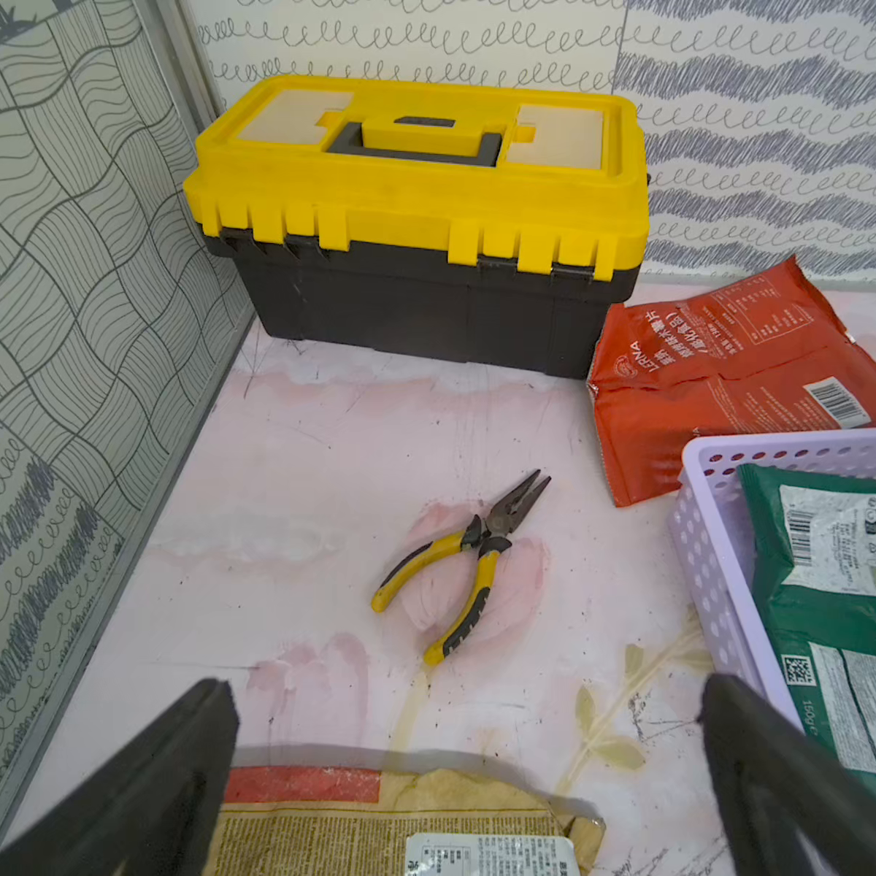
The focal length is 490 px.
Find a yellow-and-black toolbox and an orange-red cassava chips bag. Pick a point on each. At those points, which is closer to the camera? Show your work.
Yellow-and-black toolbox: pixel (425, 220), depth ~ 35.5 cm
Orange-red cassava chips bag: pixel (742, 360), depth ~ 45.7 cm
Comparison: 35.5 < 45.7
Answer: yellow-and-black toolbox
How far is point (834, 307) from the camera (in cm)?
52.4
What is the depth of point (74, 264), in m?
0.360
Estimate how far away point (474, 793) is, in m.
0.266
